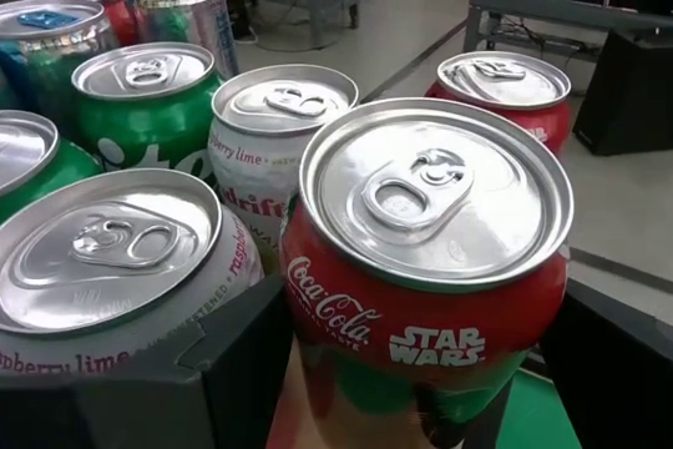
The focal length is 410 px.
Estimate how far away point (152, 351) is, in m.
0.064
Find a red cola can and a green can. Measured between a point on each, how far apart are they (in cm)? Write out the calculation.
Red cola can: pixel (429, 217), depth ≈ 7.4 cm
Green can: pixel (146, 85), depth ≈ 15.5 cm
Difference across the image ≈ 11.2 cm
Depth difference = 15.5 - 7.4 = 8.1 cm
Straight-line distance = √(difference across the image² + depth difference²) = √(11.2² + 8.1²) = 13.8 cm
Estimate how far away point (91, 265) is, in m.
0.092
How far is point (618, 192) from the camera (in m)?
1.882
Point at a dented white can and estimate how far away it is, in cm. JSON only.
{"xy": [127, 253], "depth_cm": 9.4}
